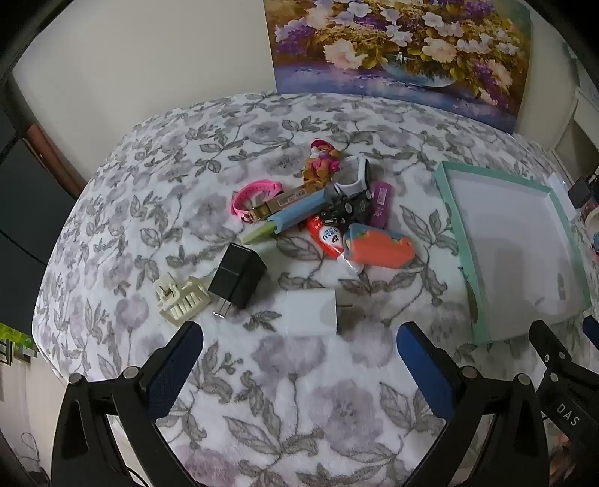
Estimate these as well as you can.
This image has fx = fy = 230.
Q1. I want the one farther from the camera, the point at (159, 270) or the point at (282, 411).
A1. The point at (159, 270)

Q2. how far away is the point at (374, 153) from the camera in this shot
Answer in cm. Roughly is fine. Spell it out.
A2. Thirty centimetres

Q3. depth from camera for the point at (357, 408)
Answer in cm. Roughly is fine. Spell it out.
A3. Seventeen centimetres

Q4. What's the range from the camera to the point at (407, 395)? Answer in cm. Roughly is fine. Spell it out.
A4. Seventeen centimetres

